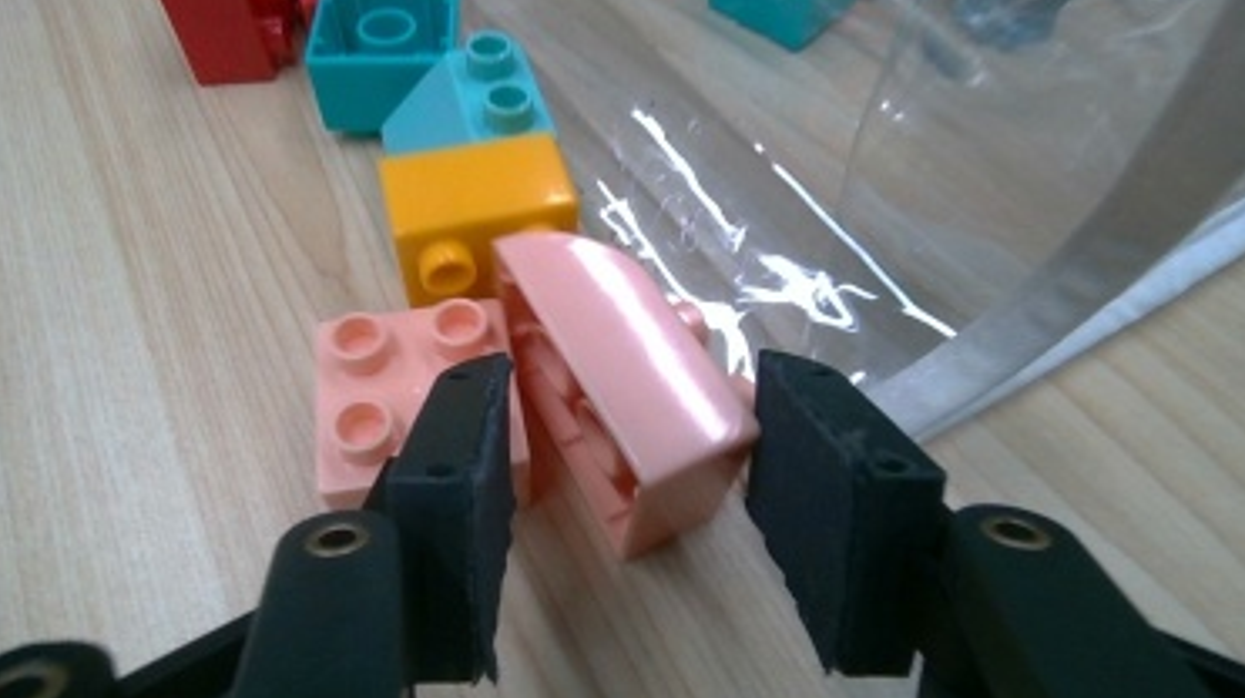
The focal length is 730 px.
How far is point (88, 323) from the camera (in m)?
0.144
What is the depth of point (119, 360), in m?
0.140
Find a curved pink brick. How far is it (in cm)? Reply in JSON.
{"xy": [625, 397], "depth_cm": 8.8}
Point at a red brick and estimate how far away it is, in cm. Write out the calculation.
Position in the image: (223, 8)
Opposite edges: (172, 21), (296, 21)
Apparent span = 296 − 172 = 124 px
Physical span ≈ 2.9 cm
Depth = focal length × physical span ÷ apparent span = 730 × 2.9 ÷ 124 = 17.1 cm
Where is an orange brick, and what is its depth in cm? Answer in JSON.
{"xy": [474, 209], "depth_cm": 12.1}
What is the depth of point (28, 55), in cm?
18.8
